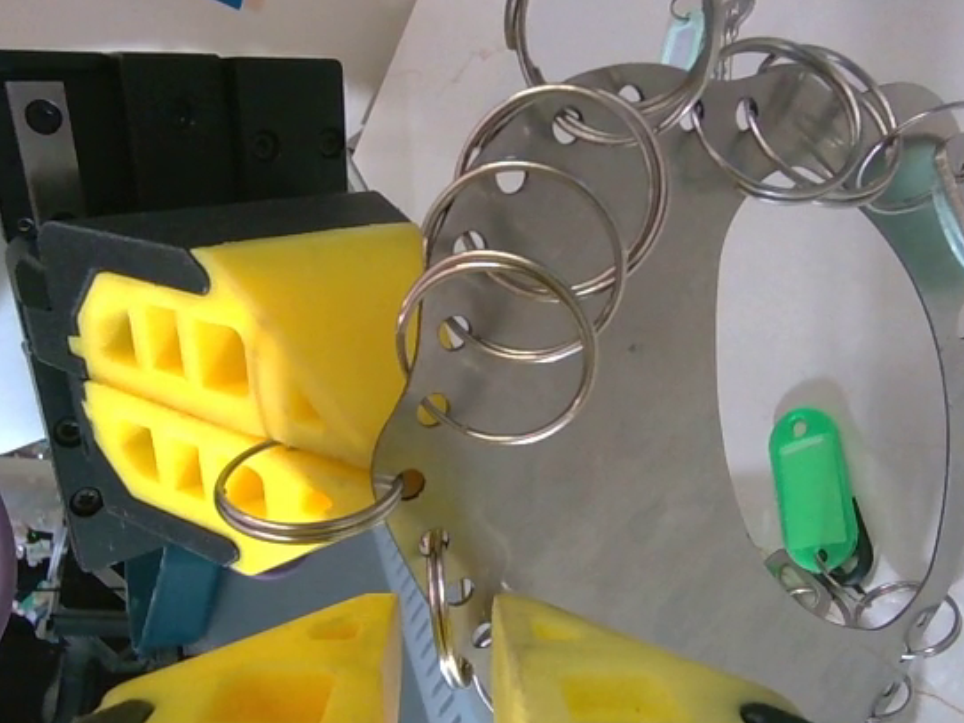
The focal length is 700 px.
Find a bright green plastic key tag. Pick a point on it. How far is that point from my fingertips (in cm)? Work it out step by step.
Where the fingertips would meet: pixel (446, 626), depth: about 9.4 cm
Bright green plastic key tag: pixel (805, 446), depth: about 20.2 cm
Forward = object depth - fingertip depth = 20.2 - 9.4 = 10.8 cm
Right of the fingertips: about 10.6 cm
Down from the fingertips: about -1.3 cm
Total distance = sqrt(forward^2 + right^2 + down^2) = sqrt(10.8^2 + 10.6^2 + (-1.3)^2) = 15.2 cm
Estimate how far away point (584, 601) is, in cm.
11.4
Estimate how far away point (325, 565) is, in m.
0.51
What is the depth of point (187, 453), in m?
0.11
